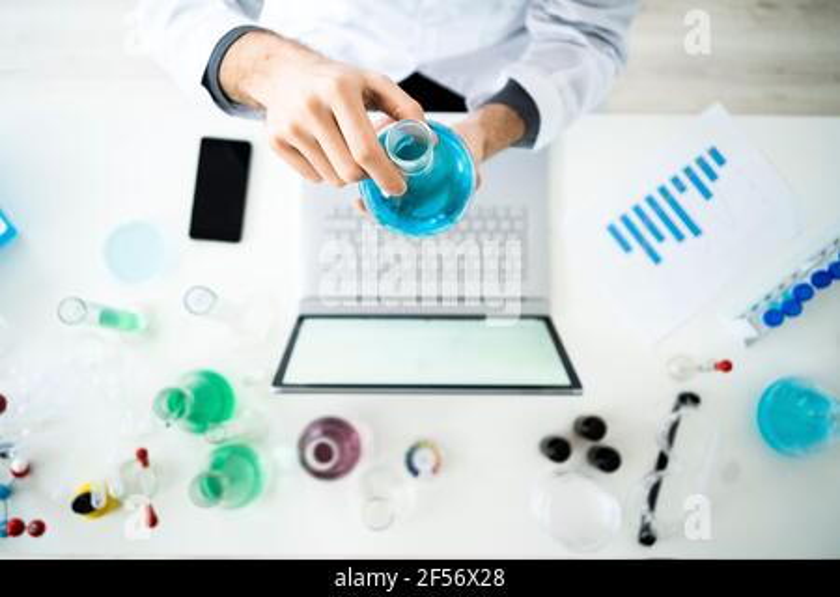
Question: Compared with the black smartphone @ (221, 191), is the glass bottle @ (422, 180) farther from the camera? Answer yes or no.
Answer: no

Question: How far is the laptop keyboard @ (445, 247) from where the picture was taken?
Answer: 90 centimeters

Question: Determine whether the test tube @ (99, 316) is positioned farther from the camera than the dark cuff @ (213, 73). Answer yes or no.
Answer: yes

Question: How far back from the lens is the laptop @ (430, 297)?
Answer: 89 centimeters

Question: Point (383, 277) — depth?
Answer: 89 centimeters

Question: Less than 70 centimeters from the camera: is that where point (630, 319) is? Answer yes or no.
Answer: no

